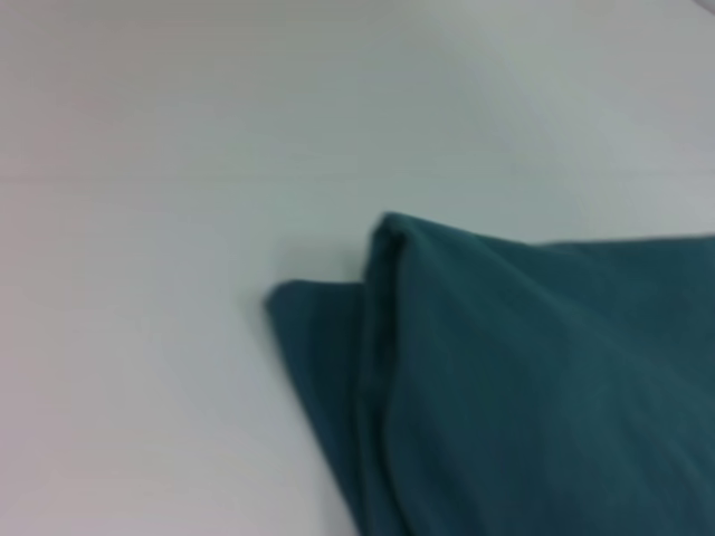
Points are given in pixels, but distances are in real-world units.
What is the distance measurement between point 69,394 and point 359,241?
0.174m

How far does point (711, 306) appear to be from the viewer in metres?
0.410

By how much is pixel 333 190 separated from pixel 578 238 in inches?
6.35

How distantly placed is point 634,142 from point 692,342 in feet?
0.814

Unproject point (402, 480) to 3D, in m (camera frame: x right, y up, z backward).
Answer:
(0.021, -0.083, -0.270)

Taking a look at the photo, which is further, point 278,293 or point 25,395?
point 278,293

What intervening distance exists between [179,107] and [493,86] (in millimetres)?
282

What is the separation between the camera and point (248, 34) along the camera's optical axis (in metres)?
0.541

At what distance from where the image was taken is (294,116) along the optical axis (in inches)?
18.25

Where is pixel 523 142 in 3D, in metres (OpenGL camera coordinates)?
(0.132, 0.099, -0.521)

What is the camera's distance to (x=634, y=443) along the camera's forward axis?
306mm

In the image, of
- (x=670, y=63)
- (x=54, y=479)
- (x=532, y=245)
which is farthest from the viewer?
(x=670, y=63)

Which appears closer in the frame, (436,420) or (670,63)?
(436,420)

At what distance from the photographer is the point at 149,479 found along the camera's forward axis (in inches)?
9.70

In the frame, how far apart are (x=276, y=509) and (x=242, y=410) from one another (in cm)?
4.5

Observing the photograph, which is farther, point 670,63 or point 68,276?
point 670,63

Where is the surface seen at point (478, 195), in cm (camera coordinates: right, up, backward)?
(8.4, 5.0, -44.7)

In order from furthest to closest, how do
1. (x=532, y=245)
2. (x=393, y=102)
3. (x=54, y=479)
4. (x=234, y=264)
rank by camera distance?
1. (x=393, y=102)
2. (x=532, y=245)
3. (x=234, y=264)
4. (x=54, y=479)

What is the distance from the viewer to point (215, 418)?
272 millimetres

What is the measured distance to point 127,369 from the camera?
0.280 meters

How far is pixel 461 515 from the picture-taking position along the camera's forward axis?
0.869 feet

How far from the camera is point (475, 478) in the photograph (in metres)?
0.272

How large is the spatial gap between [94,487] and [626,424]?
0.745 ft
